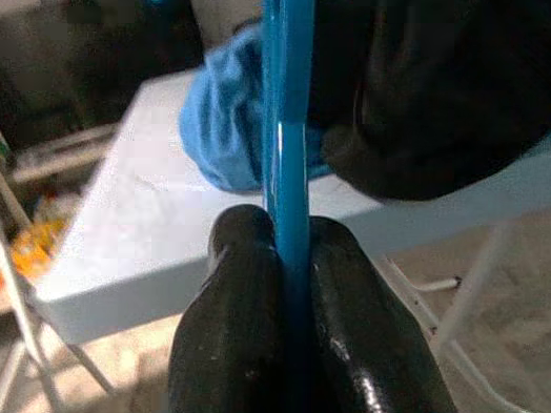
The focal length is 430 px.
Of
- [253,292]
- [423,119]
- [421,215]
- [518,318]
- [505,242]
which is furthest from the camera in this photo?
[518,318]

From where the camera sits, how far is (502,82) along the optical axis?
0.862 feet

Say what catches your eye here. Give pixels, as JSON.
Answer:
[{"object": "blue hanger", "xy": [287, 115]}]

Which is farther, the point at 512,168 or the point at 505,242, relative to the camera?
the point at 505,242

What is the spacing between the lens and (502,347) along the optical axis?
1011mm

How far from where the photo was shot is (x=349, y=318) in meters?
0.061

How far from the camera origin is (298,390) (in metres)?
0.067

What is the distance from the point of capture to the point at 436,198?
298 millimetres

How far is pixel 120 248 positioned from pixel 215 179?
0.323 feet

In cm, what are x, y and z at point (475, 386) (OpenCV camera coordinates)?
(39.8, 35.8, 86.8)

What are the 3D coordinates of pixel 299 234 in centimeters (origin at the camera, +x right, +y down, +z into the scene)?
(0.4, 0.5, 7.5)

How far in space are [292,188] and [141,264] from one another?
232 millimetres

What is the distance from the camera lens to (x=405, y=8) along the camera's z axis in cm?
24.8

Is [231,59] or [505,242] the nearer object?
[231,59]

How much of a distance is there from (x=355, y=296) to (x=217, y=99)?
29.1 centimetres

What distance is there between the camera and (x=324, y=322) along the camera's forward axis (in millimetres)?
63

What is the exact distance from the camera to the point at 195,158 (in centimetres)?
36.6

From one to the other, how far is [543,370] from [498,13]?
0.934m
